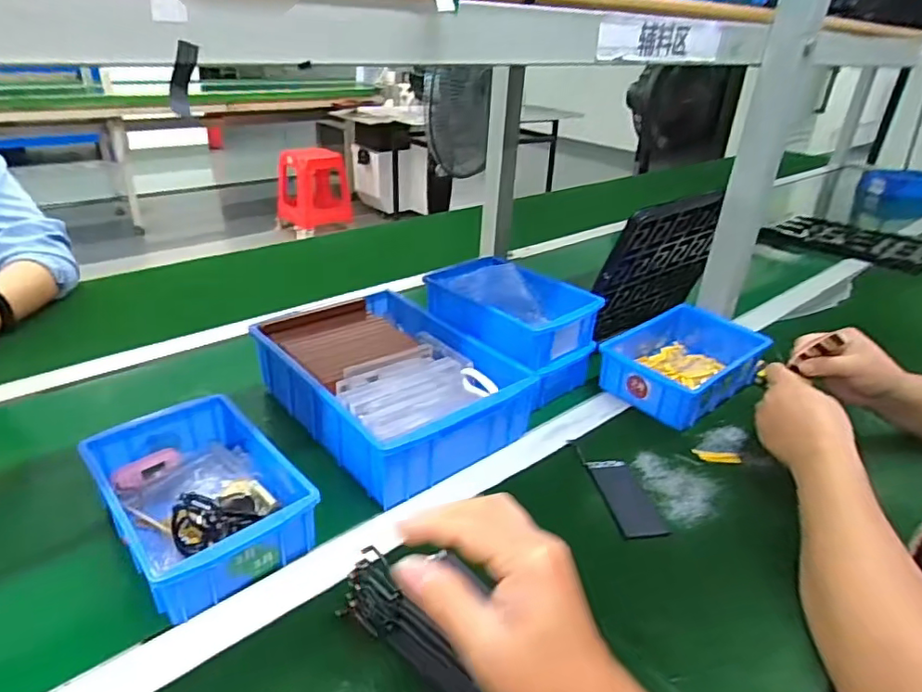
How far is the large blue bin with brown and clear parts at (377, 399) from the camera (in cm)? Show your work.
Edges: (250, 330), (538, 390)
Physical size ~ 34.6 cm
Size in pixels = sqrt((538 - 250)**2 + (390 - 330)**2) = 294 px
Focal length ~ 580 px
Depth = focal length * physical size / size in pixels = 580 * 34.6 / 294 = 68.3 cm
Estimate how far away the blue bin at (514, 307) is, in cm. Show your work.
Edges: (424, 278), (594, 343)
Physical size ~ 23.2 cm
Size in pixels = sqrt((594 - 424)**2 + (343 - 278)**2) = 182 px
Depth = focal length * physical size / size in pixels = 580 * 23.2 / 182 = 73.9 cm
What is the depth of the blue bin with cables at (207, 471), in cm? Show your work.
Edges: (162, 410), (253, 583)
Physical size ~ 17.4 cm
Size in pixels = sqrt((253 - 162)**2 + (583 - 410)**2) = 195 px
Depth = focal length * physical size / size in pixels = 580 * 17.4 / 195 = 51.8 cm
